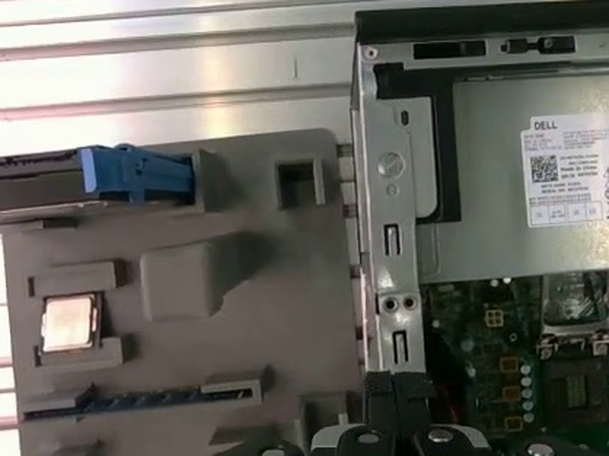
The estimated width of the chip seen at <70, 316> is 1.3 in.
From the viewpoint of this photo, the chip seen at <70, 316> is 14.0 in away.
